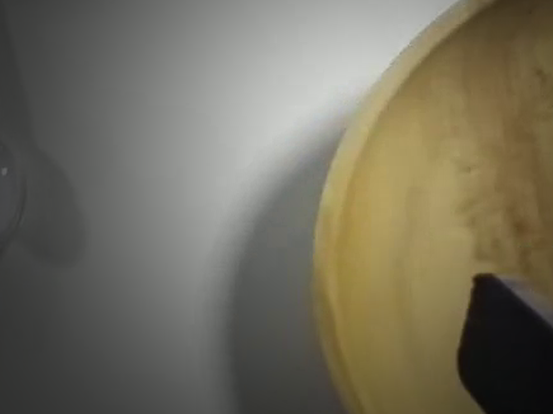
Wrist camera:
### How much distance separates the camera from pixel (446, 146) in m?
0.37

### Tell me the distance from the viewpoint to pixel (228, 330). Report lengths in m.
0.42

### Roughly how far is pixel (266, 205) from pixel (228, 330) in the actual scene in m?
0.06

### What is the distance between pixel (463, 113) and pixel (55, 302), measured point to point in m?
0.19

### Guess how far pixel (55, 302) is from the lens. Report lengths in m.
0.42

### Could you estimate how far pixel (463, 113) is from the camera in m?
0.37

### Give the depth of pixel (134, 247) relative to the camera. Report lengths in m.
0.42

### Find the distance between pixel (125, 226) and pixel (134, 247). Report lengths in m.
0.01

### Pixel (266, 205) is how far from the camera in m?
0.42

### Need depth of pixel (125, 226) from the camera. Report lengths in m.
0.42

